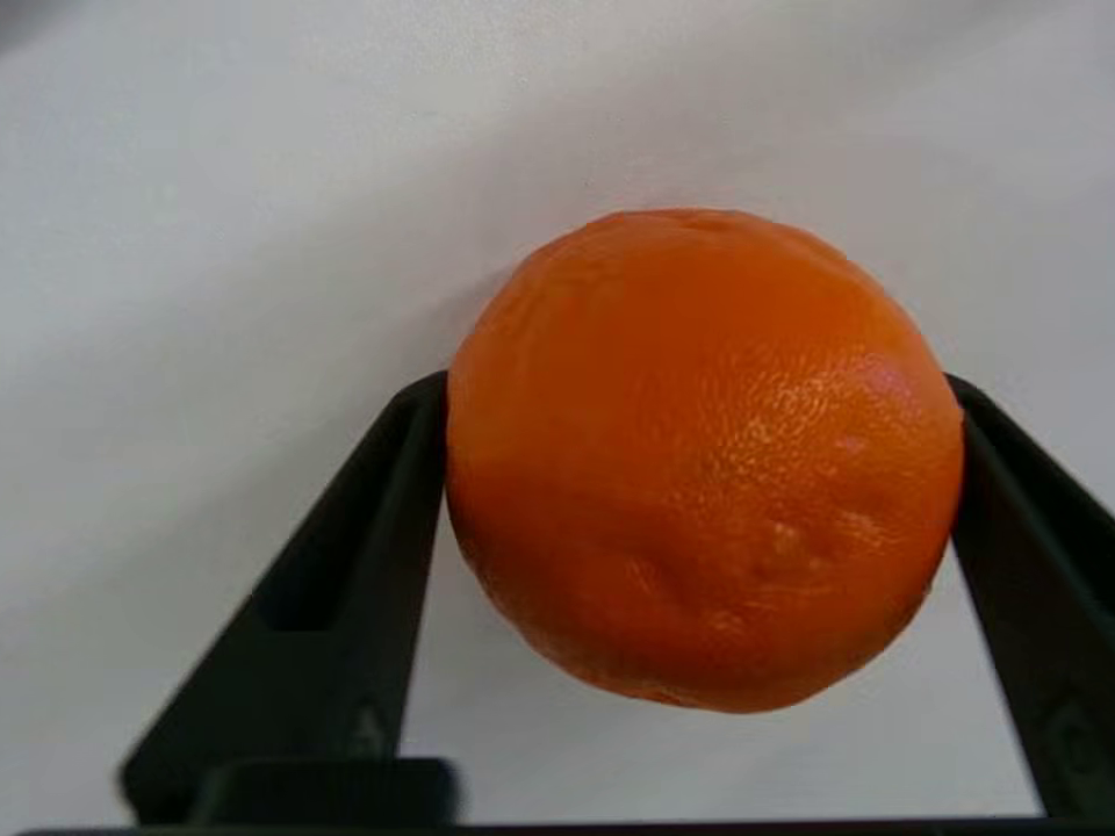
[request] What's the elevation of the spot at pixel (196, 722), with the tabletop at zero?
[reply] It's 8.6 cm up.
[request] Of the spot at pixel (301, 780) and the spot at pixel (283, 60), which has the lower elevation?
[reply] It's the spot at pixel (283, 60).
